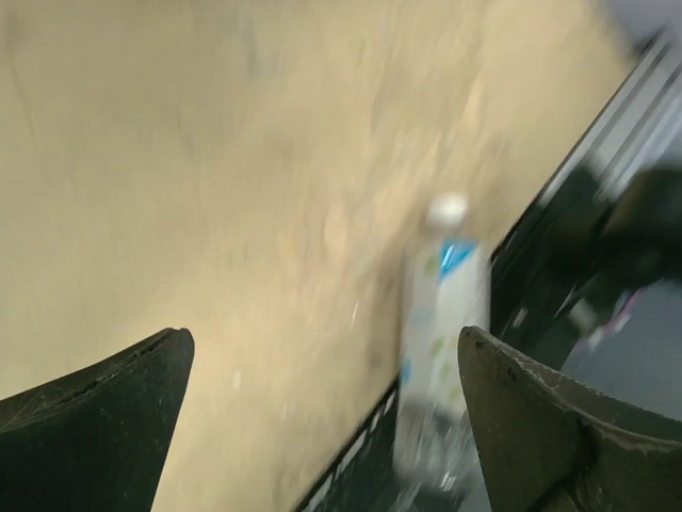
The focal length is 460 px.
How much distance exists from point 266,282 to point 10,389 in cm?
17.4

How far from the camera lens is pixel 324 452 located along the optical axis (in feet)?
1.16

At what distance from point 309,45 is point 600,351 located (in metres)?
0.42

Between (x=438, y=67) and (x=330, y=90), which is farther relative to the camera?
(x=438, y=67)

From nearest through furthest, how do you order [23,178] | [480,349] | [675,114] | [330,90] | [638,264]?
[480,349], [23,178], [638,264], [330,90], [675,114]

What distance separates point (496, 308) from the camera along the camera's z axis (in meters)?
0.42

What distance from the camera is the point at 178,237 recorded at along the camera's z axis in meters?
0.33

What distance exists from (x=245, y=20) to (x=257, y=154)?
10.7 cm

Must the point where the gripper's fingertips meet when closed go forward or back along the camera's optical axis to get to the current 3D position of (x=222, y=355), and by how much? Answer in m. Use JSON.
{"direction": "forward", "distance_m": 0.183}

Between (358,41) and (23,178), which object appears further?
(358,41)

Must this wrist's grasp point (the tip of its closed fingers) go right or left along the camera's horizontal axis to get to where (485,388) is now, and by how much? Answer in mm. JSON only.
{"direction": "right", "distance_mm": 44}

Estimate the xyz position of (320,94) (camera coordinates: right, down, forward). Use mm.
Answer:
(-17, -134, 381)

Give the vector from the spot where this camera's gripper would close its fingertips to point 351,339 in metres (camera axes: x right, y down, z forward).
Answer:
(0.014, 0.042, 0.223)

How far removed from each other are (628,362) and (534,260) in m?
0.17

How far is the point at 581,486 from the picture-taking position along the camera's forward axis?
7.2 cm

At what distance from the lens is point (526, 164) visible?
18.31 inches

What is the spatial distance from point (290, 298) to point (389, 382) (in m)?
0.11

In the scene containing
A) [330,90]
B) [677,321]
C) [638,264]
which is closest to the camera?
[638,264]

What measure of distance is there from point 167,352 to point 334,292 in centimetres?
24.5

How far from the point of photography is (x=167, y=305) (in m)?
0.32

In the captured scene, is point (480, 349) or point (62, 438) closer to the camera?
point (62, 438)

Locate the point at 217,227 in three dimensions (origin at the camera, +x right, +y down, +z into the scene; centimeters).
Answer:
(-9.1, -2.1, 33.9)

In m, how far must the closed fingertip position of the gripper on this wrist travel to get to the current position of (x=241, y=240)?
0.21

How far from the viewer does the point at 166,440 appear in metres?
0.13

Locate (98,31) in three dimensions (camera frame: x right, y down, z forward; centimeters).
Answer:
(-16.8, -15.6, 31.9)

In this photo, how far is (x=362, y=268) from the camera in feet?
1.25

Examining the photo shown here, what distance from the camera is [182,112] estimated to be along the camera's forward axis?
33.7 centimetres
